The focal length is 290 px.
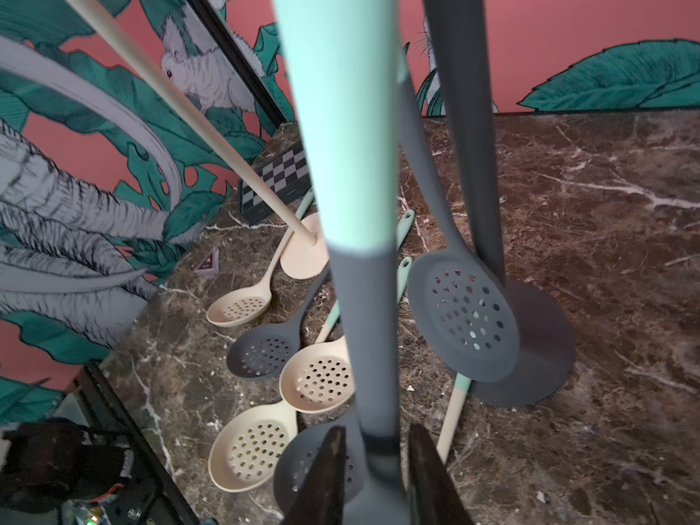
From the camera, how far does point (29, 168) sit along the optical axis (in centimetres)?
56.6

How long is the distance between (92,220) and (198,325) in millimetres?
309

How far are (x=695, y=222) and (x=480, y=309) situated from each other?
0.989 ft

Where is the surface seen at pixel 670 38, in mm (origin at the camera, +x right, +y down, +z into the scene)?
(405, -264, 344)

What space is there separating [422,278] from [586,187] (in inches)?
11.79

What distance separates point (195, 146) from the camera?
759mm

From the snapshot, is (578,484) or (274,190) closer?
(578,484)

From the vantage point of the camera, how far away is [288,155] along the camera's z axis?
0.68 meters

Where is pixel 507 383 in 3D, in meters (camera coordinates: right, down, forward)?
(0.167, 0.119, 0.295)

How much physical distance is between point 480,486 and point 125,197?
2.628 ft

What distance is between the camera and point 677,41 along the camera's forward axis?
0.34m

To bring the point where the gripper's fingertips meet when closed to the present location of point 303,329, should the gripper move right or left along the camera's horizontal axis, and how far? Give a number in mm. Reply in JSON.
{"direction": "left", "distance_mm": 78}

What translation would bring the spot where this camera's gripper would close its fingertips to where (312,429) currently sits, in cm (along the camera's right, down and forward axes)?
(-5.3, 13.5, 26.1)

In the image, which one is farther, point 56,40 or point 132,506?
point 56,40

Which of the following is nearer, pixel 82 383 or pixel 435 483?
pixel 435 483

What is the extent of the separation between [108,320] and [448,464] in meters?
0.76

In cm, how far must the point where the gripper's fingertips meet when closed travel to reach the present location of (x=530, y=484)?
26.1

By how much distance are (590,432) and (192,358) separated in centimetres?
58.0

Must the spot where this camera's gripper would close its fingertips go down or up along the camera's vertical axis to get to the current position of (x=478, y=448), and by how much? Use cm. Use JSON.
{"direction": "down", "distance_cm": 12.2}

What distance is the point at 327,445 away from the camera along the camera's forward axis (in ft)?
0.26

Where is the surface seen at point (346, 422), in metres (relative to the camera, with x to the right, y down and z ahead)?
(-0.002, 0.179, 0.349)

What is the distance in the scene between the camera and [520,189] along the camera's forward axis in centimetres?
40.8

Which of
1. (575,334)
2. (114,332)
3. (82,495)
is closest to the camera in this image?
(575,334)

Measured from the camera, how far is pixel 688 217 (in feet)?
0.96

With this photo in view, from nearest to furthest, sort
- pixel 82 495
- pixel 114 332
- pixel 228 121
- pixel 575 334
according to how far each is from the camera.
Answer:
1. pixel 575 334
2. pixel 82 495
3. pixel 114 332
4. pixel 228 121

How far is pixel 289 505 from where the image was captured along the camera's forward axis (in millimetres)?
291

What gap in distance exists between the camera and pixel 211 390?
0.48 metres
